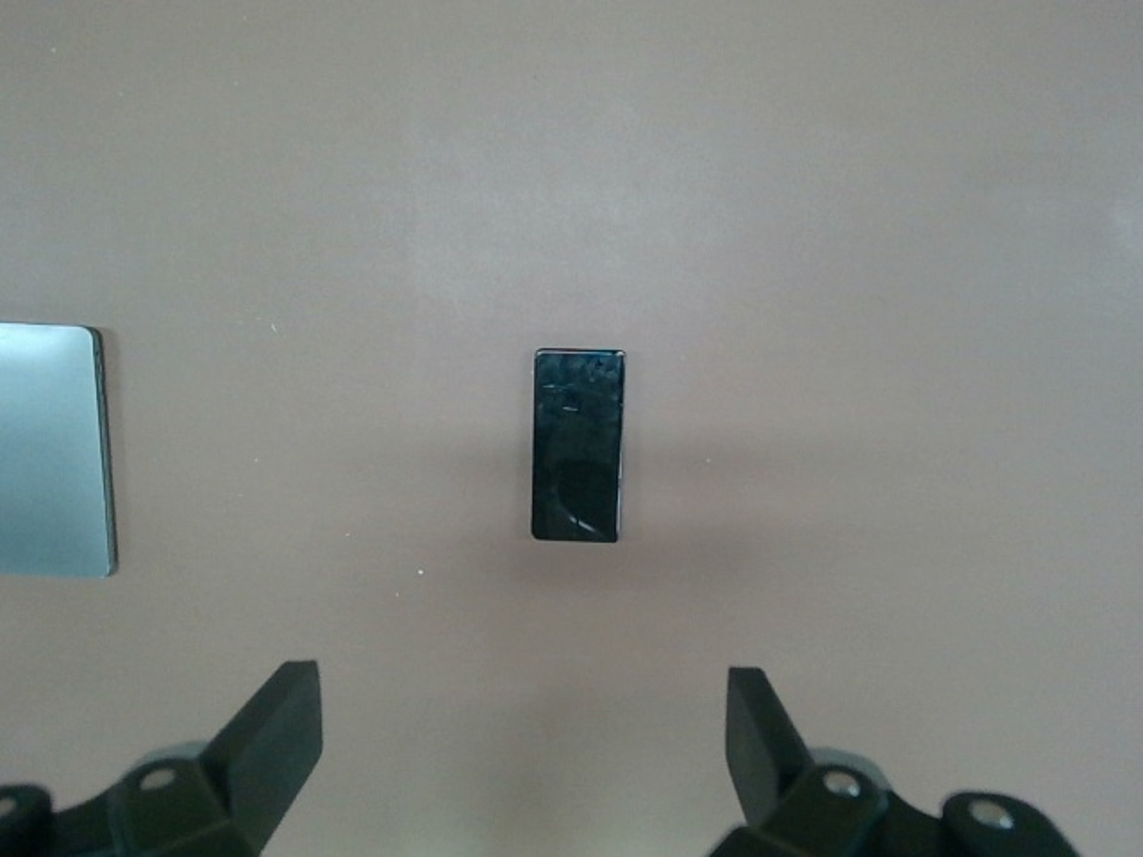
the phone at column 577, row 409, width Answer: 7.0 cm
